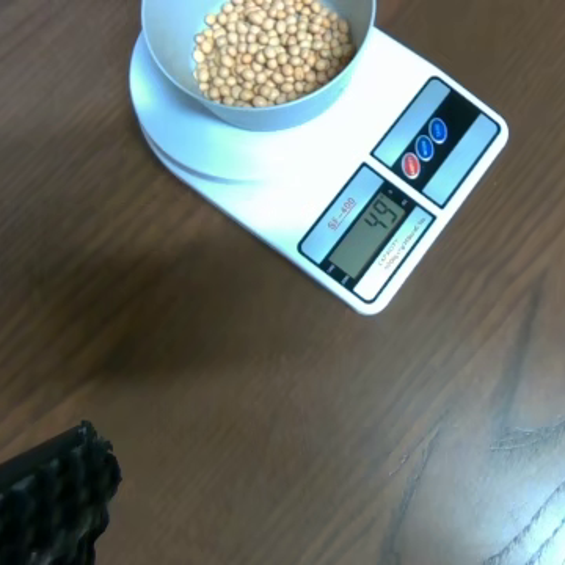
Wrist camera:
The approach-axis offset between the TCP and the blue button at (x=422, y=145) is two hundred forty-seven millimetres.
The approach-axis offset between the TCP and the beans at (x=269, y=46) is two hundred forty-five millimetres.
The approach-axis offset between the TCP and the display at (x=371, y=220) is two hundred eighteen millimetres.
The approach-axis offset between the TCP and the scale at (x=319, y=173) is two hundred thirty-one millimetres.
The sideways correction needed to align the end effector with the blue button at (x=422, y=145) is forty-two millimetres to the right.
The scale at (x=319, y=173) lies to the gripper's left.
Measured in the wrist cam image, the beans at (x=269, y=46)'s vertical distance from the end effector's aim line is sixty-six millimetres up.
